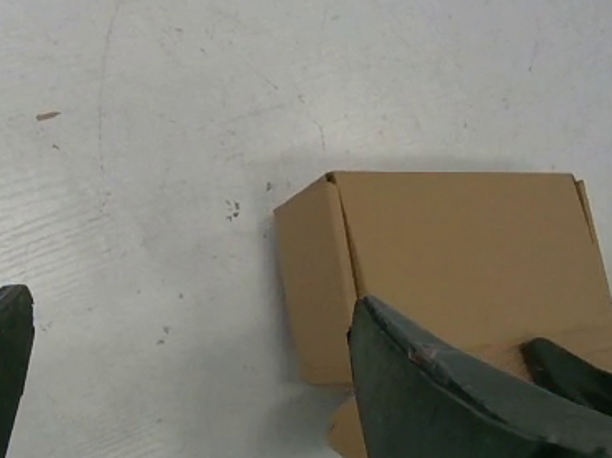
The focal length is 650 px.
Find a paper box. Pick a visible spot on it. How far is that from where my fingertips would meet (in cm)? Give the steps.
Where the fingertips would meet: pixel (188, 307), depth: about 14.9 cm
Paper box: pixel (487, 258), depth: about 31.4 cm
Ahead = object depth - fingertip depth = 31.4 - 14.9 = 16.5 cm
Right of the fingertips: about 13.9 cm
Down from the fingertips: about -0.4 cm
Total distance = sqrt(ahead^2 + right^2 + down^2) = sqrt(16.5^2 + 13.9^2 + (-0.4)^2) = 21.6 cm
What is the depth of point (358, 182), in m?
0.294
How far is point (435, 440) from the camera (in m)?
0.091
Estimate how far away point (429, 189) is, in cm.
31.3
